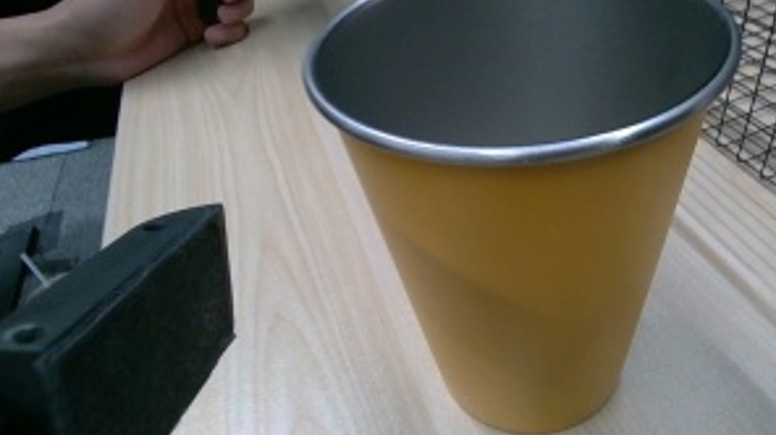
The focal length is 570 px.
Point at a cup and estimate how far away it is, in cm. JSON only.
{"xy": [517, 77], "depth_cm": 16.2}
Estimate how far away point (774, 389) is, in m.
0.17
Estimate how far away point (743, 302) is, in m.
0.19
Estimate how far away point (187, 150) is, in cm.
30.1
